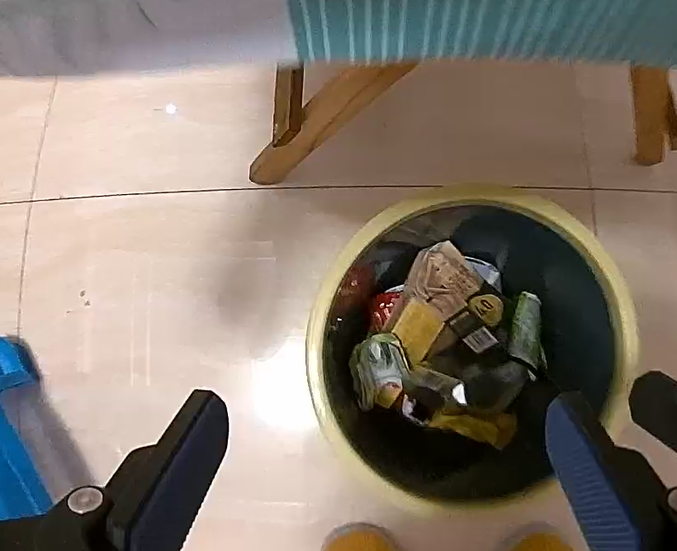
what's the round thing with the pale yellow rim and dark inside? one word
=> bin
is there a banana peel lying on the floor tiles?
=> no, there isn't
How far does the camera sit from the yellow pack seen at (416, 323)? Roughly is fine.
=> approx. 449 millimetres
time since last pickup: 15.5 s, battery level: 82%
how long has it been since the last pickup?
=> 15.5 s
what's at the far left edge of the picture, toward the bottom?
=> it's a bright blue object that's only partly in view.
